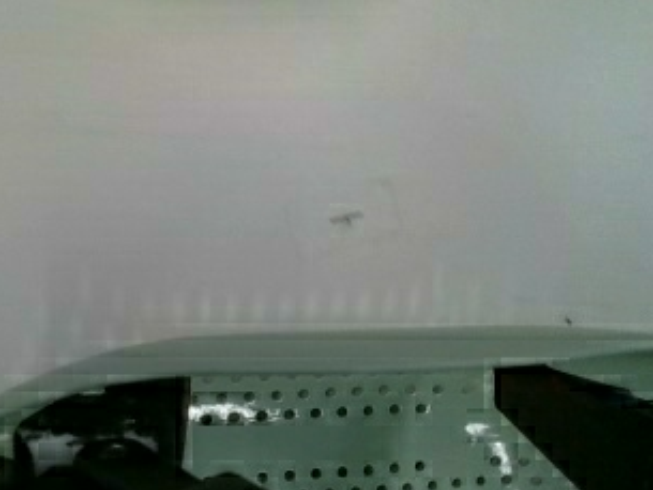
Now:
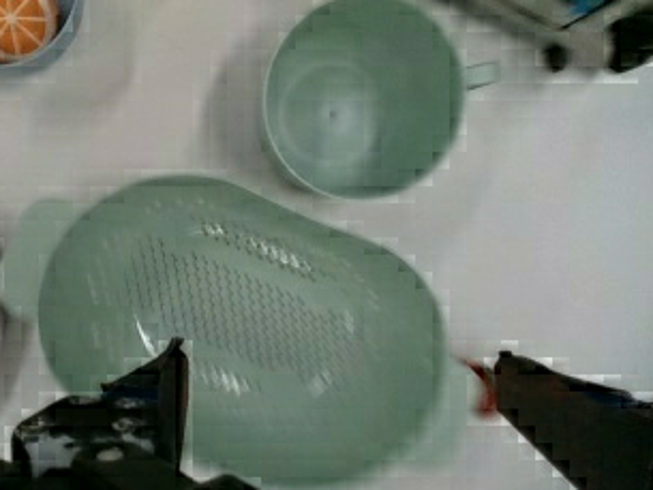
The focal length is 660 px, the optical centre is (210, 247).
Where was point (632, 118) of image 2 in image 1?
out of view
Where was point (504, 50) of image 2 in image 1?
out of view
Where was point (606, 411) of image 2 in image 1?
on the gripper
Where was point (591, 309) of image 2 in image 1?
out of view
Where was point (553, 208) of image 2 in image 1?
out of view
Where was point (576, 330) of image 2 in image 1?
out of view
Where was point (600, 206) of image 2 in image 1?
out of view
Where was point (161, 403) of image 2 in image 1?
on the gripper
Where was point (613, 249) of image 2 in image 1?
out of view
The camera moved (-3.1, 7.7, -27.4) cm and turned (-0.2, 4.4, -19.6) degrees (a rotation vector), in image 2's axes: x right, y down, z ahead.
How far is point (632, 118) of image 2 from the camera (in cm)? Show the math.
Match in image 1: out of view, so can't triangulate
Estimated depth ≈ 44.1 cm
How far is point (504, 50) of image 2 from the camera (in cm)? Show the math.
Match in image 1: out of view, so can't triangulate
Estimated depth ≈ 44.9 cm
